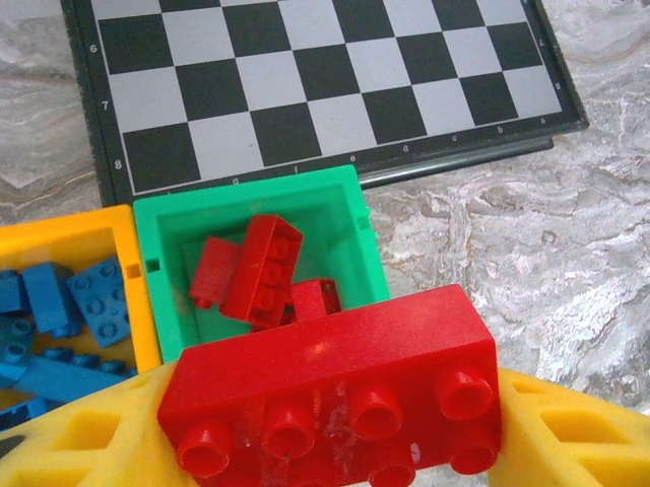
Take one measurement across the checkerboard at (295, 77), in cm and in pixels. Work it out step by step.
Actual span ≈ 34.5 cm
Edges: (86, 102), (549, 47)
Span in the image = sqrt((549 - 86)^2 + (102 - 47)^2) = 466 px
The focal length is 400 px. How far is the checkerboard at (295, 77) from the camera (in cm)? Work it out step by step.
Depth = focal length * actual span / span in the image = 400 * 34.5 / 466 = 29.6 cm
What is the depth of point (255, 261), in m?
0.23
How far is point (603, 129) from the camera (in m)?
0.37
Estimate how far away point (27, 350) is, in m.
0.22
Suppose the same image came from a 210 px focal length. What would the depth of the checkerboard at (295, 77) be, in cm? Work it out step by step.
Depth = focal length * actual span / span in the image = 210 * 34.5 / 466 = 15.5 cm
